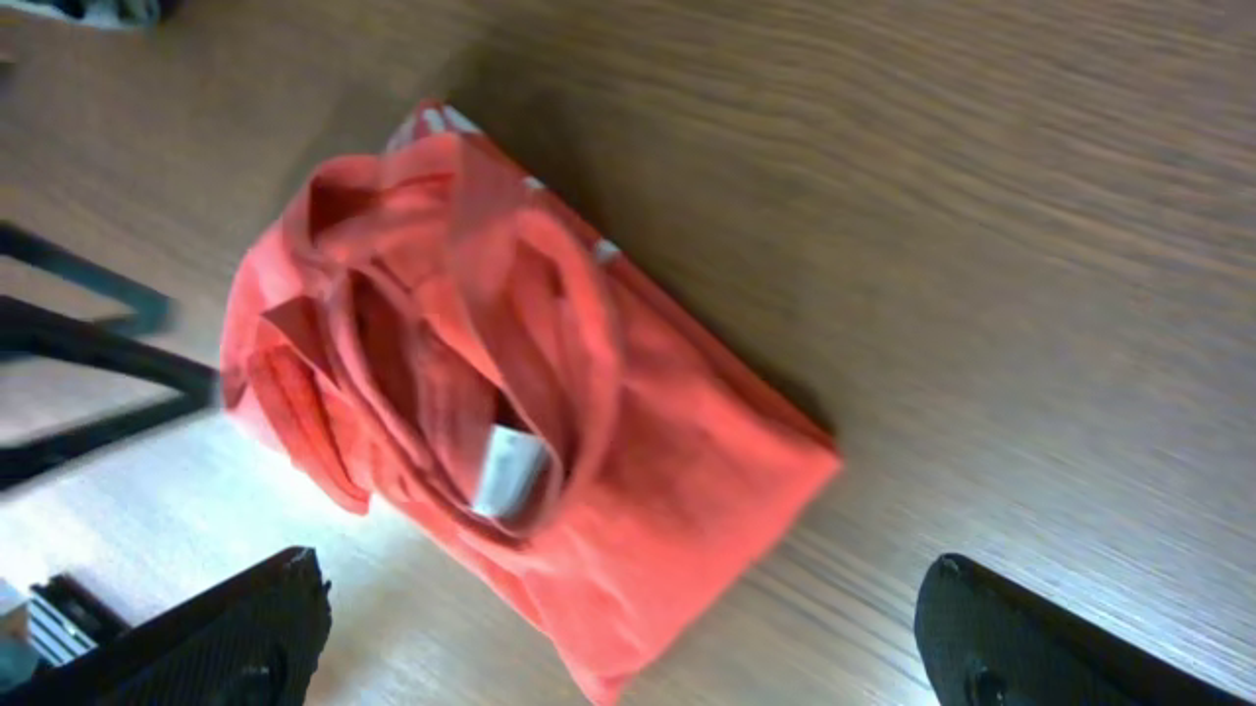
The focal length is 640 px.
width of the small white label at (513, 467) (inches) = 0.8
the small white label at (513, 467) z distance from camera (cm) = 23.5
